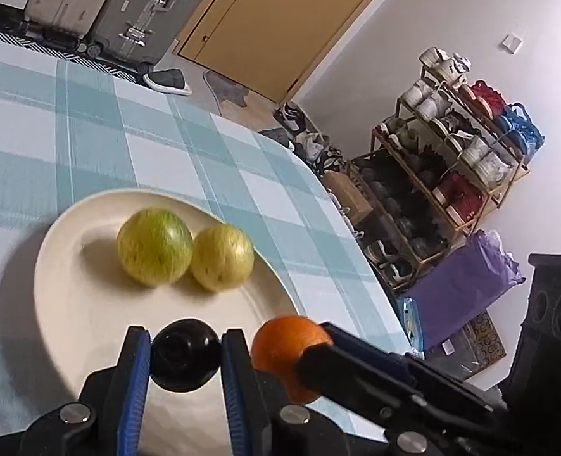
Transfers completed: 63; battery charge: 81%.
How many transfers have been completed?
63 transfers

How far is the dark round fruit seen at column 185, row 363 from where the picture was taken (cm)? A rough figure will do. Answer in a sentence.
By my estimate, the dark round fruit seen at column 185, row 363 is 12 cm from the camera.

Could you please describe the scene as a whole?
A pale plate holding two yellow-green round items and an orange one sits on a checked tablecloth, while a black gripper reaches in with a dark, shiny round item between its fingers. Behind the table, a tiered rack full of shoes stands against a light wall, with a purple bag beside it. Suitcases and a wooden door are also visible in the background.

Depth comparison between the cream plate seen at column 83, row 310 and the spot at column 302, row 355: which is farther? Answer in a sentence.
Of the pair the cream plate seen at column 83, row 310 and the spot at column 302, row 355, the one farther out is the cream plate seen at column 83, row 310.

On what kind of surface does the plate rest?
The plate rests on a table covered with a blue-green and white checked cloth.

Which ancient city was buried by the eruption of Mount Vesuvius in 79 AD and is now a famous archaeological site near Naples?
Pompeii

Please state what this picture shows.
The picture shows a gripper over a plate of round, fruit-like items on a checked tablecloth, with a shoe rack in the background.

